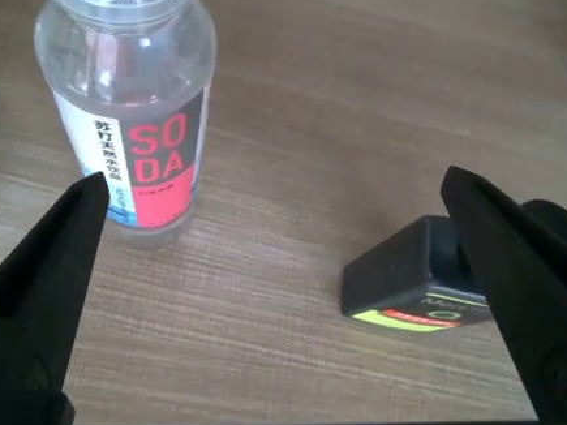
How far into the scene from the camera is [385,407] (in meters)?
0.27

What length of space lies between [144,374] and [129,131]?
0.522 feet

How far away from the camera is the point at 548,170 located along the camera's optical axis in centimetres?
37.0

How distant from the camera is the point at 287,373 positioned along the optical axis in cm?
26.2

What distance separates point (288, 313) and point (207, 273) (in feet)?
0.19

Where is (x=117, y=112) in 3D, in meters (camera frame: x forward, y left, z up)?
(0.137, 0.055, 0.034)

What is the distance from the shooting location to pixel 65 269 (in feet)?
0.29

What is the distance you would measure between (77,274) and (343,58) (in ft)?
1.03

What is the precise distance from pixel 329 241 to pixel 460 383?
12.2 cm

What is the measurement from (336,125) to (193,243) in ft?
0.47

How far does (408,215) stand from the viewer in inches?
12.66

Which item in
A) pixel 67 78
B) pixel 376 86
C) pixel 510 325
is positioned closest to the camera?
pixel 510 325

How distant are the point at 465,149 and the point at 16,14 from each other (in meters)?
0.36

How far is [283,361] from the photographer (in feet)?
0.87

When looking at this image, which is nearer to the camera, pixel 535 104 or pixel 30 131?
pixel 30 131

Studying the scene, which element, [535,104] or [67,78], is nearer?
[67,78]

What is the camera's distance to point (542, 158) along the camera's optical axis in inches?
14.71

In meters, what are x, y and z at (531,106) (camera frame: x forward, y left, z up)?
(0.392, -0.216, 0.094)

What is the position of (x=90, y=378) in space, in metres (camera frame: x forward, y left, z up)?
(0.232, 0.110, -0.095)

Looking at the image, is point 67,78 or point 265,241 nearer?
point 67,78

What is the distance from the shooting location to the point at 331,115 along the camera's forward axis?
335 mm

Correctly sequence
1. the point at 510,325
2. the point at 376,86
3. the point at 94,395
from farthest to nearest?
the point at 376,86 > the point at 94,395 > the point at 510,325

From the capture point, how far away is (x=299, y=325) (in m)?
0.27
